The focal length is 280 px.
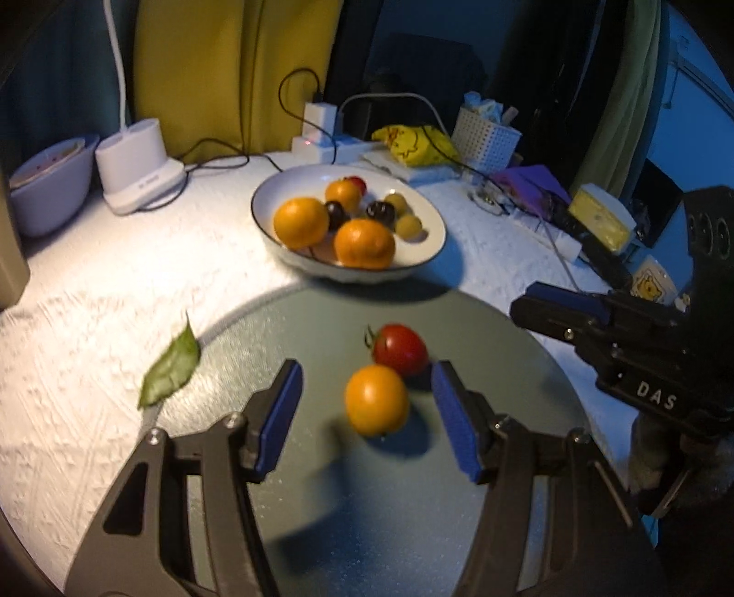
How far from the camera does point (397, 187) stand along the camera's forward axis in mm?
298

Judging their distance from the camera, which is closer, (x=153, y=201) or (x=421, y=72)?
(x=153, y=201)

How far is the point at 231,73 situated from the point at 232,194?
16.5cm

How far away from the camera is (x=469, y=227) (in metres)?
0.32

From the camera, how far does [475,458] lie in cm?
6.5

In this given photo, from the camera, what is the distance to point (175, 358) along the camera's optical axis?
13.6 cm

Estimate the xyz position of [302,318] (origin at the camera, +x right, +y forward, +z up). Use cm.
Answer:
(-4.1, 18.1, -1.5)

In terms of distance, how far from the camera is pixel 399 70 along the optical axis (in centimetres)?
43.8

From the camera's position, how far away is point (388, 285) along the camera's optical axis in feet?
0.72

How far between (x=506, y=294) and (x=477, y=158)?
0.31m

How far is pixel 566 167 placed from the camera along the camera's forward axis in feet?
2.40

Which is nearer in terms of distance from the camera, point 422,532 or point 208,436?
point 208,436

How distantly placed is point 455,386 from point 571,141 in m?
1.06

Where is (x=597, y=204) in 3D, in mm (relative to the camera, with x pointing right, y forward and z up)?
(382, 324, 151)

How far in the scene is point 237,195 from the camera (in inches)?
10.67

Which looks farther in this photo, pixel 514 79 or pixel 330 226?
pixel 514 79

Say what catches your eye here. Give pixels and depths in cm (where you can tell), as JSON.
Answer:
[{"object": "orange tomato", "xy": [376, 400], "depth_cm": 12.5}, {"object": "white bowl", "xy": [427, 257]}, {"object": "red tomato", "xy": [400, 349], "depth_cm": 15.3}, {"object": "round grey board", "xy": [482, 331], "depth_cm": 20.8}]

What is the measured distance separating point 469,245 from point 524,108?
883 mm
